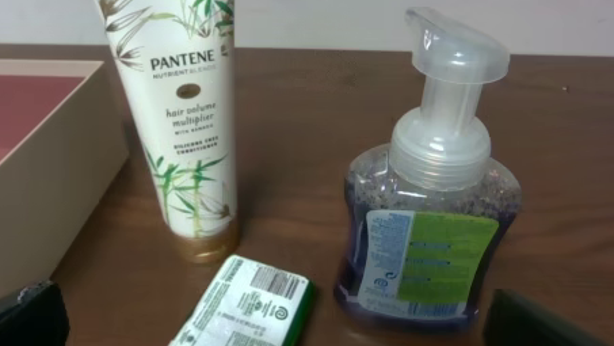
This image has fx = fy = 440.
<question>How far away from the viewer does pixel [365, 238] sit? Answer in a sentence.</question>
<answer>I'd say 220 millimetres.</answer>
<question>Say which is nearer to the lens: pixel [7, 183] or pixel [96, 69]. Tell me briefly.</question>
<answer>Going with pixel [7, 183].</answer>
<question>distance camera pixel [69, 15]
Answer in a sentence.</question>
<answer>I'd estimate 580 millimetres.</answer>
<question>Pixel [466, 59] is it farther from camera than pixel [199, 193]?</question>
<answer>No</answer>
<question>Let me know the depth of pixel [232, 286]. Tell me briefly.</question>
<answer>Somewhere near 248 millimetres.</answer>
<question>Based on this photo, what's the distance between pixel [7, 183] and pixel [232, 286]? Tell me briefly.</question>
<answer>Straight line: 139 millimetres.</answer>
